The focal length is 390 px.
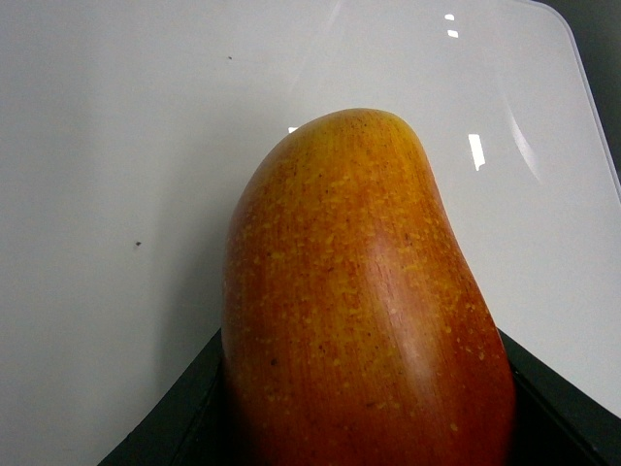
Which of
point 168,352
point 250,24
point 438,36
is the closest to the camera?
point 168,352

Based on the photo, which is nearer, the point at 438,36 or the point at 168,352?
the point at 168,352

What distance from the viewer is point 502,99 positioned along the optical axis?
18.6cm

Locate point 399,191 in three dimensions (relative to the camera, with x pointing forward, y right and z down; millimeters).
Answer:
(73, 15, -9)

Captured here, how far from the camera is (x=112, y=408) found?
103 millimetres

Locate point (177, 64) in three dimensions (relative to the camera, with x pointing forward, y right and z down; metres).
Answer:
(0.138, -0.051, -0.063)

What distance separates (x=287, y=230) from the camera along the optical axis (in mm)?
69

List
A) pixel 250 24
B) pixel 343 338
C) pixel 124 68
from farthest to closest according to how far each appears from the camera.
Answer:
1. pixel 250 24
2. pixel 124 68
3. pixel 343 338

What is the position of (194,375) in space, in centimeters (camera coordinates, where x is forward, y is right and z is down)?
(7.5, -2.4, 2.6)

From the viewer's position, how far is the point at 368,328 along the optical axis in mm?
62

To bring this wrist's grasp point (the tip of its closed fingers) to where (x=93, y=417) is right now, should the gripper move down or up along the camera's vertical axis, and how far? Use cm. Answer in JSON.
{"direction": "down", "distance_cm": 2.4}

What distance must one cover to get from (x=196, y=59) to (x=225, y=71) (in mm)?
11

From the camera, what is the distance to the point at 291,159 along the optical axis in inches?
3.02

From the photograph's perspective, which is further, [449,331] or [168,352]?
[168,352]

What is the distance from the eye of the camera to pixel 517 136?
183 millimetres

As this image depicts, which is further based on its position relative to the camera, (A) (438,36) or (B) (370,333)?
(A) (438,36)

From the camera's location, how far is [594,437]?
0.202ft

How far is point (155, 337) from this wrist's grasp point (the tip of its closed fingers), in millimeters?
56

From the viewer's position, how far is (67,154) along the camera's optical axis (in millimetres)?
118

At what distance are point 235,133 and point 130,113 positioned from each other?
34mm

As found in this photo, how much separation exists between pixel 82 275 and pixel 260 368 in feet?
0.24

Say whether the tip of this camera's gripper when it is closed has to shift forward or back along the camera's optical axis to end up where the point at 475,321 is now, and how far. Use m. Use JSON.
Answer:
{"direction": "back", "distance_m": 0.029}

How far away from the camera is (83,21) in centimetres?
13.2

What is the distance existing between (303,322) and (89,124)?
0.345 feet

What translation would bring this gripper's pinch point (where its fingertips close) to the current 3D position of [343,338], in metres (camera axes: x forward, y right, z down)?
(-0.039, -0.005, -0.007)

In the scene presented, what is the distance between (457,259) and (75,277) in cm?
10.1

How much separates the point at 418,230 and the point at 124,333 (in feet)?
0.28
